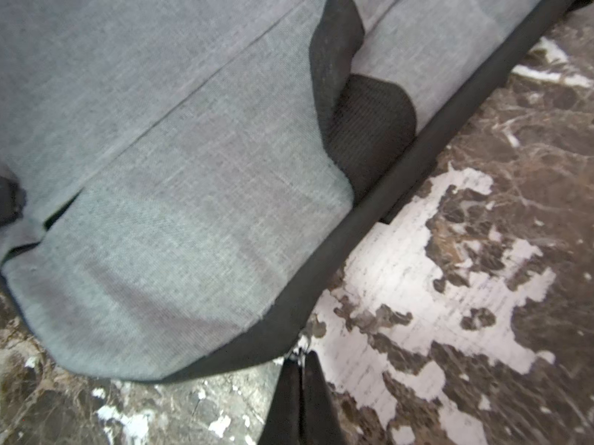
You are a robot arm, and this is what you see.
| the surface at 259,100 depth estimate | 98 millimetres |
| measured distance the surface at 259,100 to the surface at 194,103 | 25 millimetres |
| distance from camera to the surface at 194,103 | 97 millimetres |
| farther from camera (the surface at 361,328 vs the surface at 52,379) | the surface at 52,379 |
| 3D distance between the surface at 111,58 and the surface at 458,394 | 199 millimetres |
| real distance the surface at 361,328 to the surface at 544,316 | 80 millimetres |
